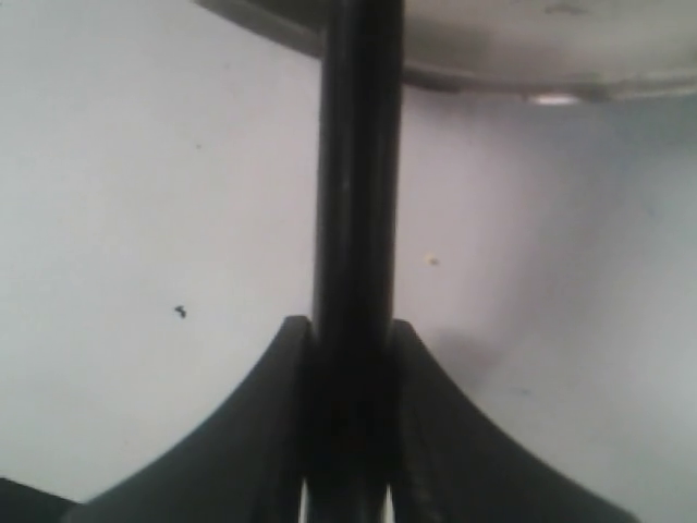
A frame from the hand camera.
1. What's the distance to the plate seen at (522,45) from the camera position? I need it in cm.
It's about 12.0 cm away.
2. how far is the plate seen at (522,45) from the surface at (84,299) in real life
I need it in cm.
They're about 13.1 cm apart.
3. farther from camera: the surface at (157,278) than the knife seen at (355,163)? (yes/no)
Yes
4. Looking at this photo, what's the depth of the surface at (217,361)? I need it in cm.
Its depth is about 15.6 cm.
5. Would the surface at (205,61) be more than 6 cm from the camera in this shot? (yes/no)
Yes
